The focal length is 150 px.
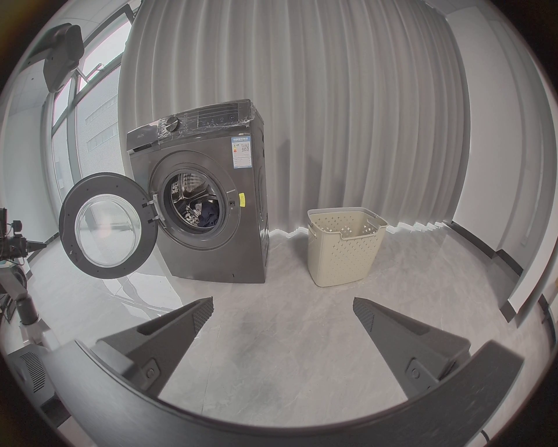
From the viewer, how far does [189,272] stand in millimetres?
761

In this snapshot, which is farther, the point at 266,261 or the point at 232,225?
the point at 266,261

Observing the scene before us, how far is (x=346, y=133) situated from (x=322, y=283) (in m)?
0.984

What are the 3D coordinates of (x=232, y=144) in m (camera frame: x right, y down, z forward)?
(-0.163, -0.272, 0.472)

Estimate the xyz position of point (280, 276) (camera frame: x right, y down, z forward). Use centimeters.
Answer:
(0.4, 30.4, 83.8)

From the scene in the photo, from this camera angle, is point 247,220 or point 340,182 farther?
point 340,182

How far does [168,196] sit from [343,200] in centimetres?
112.5

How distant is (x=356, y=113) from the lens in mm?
831

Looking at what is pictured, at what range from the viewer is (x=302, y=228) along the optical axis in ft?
4.185

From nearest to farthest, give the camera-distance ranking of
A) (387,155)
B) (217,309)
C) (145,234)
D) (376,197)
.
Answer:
(145,234), (217,309), (387,155), (376,197)

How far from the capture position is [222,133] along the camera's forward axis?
45.2cm

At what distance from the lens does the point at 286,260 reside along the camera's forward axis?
0.965 metres

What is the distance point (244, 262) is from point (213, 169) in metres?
0.438

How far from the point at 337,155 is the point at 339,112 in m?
0.312

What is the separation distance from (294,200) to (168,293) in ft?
3.417

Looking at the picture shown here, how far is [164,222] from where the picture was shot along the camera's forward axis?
625 millimetres

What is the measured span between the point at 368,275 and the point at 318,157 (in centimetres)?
84.7

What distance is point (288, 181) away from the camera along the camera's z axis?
3.513 ft

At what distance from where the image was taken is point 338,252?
0.638 m

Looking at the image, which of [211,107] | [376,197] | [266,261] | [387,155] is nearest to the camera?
[211,107]

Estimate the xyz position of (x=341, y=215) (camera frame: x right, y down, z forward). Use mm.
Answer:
(356, -45, 832)

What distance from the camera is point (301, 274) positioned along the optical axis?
2.791 ft
